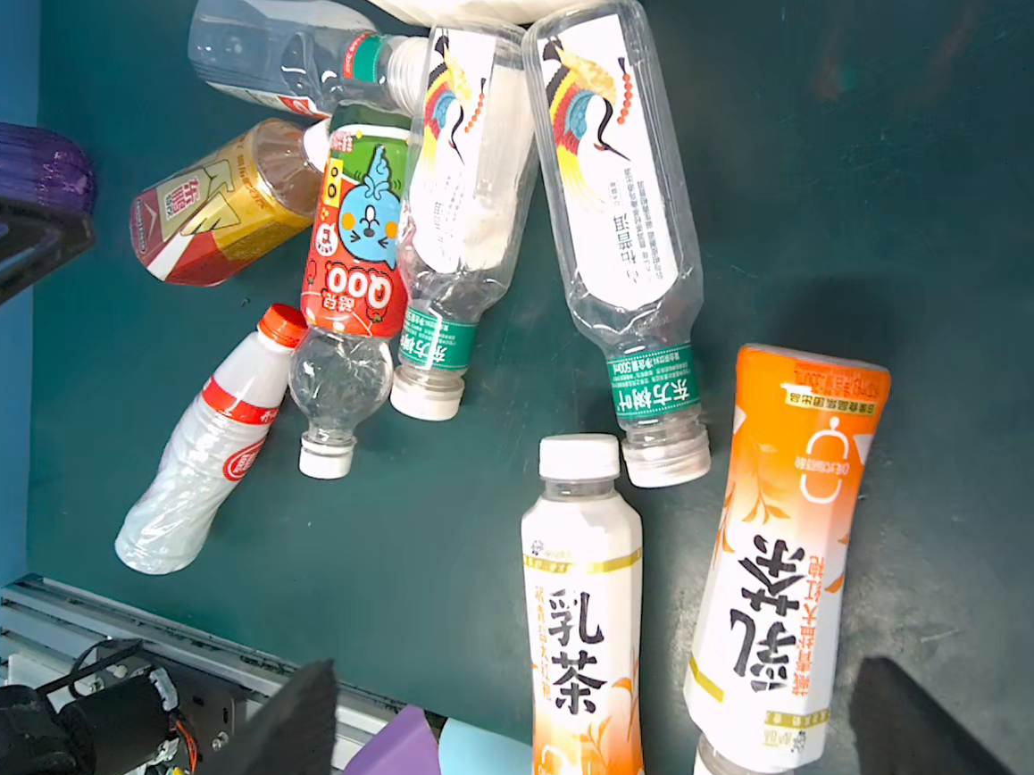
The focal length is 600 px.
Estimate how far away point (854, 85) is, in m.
0.27
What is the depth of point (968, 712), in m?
0.25
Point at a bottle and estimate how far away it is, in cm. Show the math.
Position in the image: (606, 130)
Opposite edges: (559, 258), (695, 230)
Span in pixels = sqrt((695 - 559)^2 + (258 - 230)^2) = 139 px
Physical span: about 6.1 cm
Depth = focal length * physical span / span in pixels = 600 * 6.1 / 139 = 26.3 cm
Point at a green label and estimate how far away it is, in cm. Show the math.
Position in the image: (654, 379)
Opposite edges: (613, 392), (696, 375)
Span in pixels = sqrt((696 - 613)^2 + (392 - 375)^2) = 85 px
Physical span: about 3.9 cm
Depth = focal length * physical span / span in pixels = 600 * 3.9 / 85 = 27.5 cm
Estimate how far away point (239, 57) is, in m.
0.39
